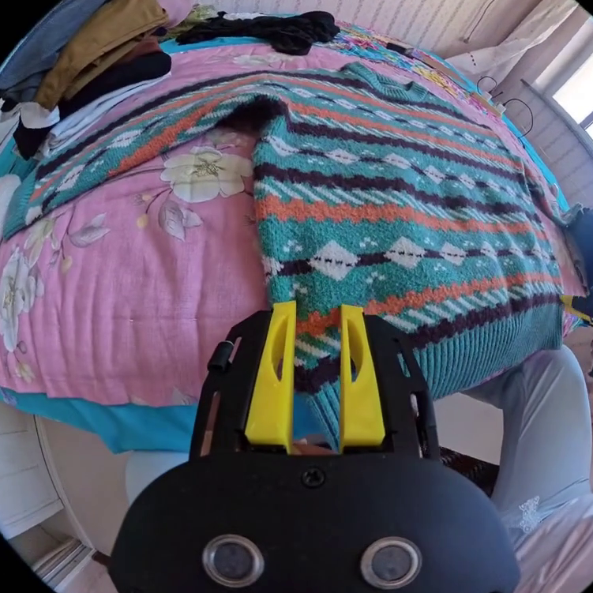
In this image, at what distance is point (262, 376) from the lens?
0.080 meters

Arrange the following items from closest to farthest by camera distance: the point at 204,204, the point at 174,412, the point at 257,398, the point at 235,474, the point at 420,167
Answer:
the point at 235,474 → the point at 257,398 → the point at 174,412 → the point at 204,204 → the point at 420,167

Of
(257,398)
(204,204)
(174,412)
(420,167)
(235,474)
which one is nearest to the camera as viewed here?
(235,474)

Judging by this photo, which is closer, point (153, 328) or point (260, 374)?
point (260, 374)

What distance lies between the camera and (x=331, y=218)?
7.55 inches

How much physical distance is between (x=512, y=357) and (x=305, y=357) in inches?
11.40

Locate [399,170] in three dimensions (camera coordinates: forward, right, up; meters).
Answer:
(0.225, 0.119, 0.153)

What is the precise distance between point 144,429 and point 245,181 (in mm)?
255

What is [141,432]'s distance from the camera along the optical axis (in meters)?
0.153

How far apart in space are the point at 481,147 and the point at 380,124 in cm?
26.2

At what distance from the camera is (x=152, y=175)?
195 millimetres

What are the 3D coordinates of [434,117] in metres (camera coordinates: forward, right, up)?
(0.311, 0.270, 0.375)

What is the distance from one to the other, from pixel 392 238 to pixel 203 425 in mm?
205

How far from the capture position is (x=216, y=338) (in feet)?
0.559

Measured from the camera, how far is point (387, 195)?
209 mm

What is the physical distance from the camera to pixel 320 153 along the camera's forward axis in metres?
0.218

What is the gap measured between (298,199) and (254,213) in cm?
4.3

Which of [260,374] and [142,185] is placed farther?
[142,185]

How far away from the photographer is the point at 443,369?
0.177 metres

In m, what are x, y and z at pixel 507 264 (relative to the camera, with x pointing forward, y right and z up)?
(0.208, 0.276, 0.046)

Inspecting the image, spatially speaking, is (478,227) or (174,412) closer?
(174,412)

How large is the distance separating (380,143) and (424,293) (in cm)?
21.0

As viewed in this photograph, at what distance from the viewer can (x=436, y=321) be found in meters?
0.179
